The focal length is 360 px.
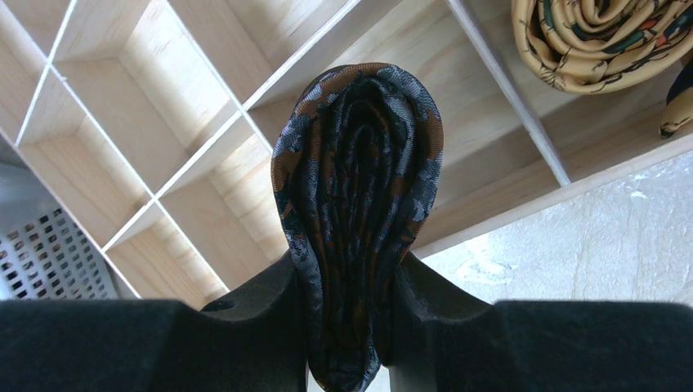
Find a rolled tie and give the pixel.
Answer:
(357, 180)

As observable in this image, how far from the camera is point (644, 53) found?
10.4 cm

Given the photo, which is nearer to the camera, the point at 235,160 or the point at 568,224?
the point at 568,224

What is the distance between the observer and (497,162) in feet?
0.62

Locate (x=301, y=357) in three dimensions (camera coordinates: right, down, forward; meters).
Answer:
(-0.013, 0.038, 0.087)

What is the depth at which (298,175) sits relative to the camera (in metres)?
0.09

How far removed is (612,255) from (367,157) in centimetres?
17.0

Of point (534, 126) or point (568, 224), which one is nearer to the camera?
point (534, 126)

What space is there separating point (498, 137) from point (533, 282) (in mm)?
94

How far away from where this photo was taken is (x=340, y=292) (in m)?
0.10

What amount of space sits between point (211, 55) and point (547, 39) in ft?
0.50

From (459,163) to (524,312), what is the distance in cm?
17.2

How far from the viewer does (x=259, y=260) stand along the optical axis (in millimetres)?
282

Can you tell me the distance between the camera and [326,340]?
0.352 ft

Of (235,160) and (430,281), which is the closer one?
(430,281)

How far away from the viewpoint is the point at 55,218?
0.33 metres

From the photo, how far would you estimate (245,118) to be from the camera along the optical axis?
0.18m

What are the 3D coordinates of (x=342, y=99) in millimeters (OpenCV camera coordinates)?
(-3, -25, 88)
